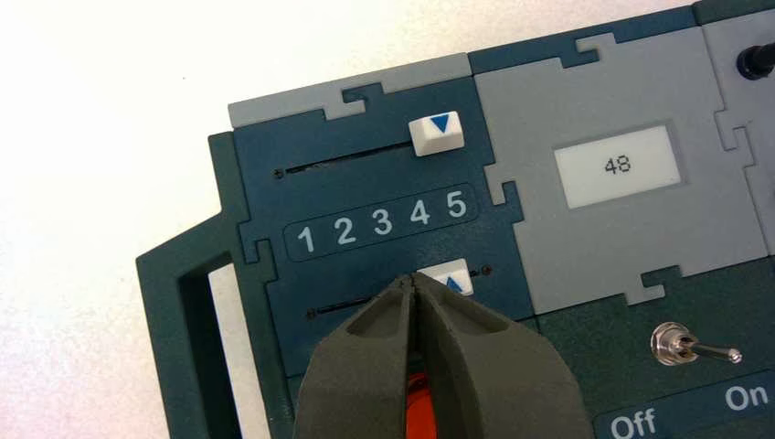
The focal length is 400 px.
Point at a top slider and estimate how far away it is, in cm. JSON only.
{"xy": [438, 134], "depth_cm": 14.4}
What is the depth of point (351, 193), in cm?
15.5
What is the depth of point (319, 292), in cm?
15.2
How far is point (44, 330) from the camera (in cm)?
23.3
